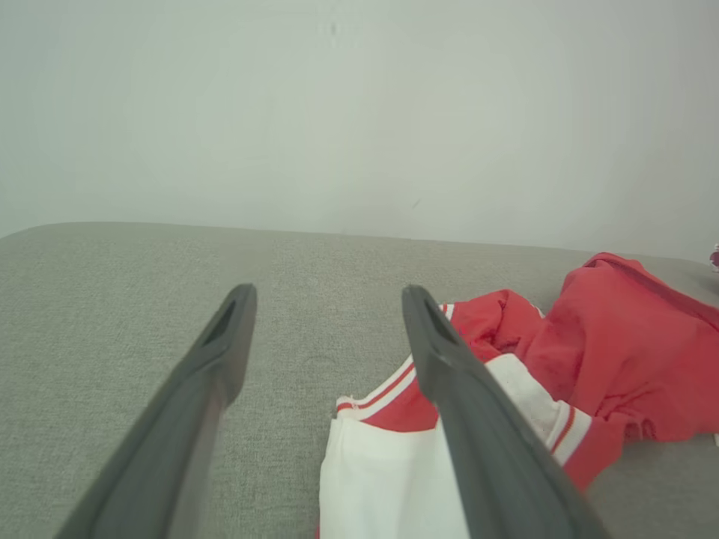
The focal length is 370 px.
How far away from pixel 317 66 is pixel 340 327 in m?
0.43

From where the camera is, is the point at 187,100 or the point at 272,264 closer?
the point at 272,264

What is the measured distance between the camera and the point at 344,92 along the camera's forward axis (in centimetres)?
55.6

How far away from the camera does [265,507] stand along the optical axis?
167mm

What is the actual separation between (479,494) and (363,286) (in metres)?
0.28

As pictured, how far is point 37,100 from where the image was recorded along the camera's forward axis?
466mm

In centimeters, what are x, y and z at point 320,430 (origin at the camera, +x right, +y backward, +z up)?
(-2.3, -20.6, -9.5)

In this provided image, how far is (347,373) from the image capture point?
246 mm

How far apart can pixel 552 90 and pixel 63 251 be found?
73.4 cm

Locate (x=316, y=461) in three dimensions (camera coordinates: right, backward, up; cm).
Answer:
(-2.3, -19.1, -10.6)

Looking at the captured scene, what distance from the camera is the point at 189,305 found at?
0.28 m

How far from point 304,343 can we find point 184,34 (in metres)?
0.48

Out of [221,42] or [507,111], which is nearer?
[221,42]

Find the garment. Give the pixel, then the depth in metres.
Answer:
[644, 367], 0.223 metres

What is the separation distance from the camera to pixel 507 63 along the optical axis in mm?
587

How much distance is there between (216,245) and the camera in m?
0.38

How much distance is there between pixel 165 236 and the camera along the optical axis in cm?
38.7

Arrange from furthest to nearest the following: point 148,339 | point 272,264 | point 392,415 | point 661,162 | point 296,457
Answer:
point 661,162 → point 272,264 → point 148,339 → point 392,415 → point 296,457
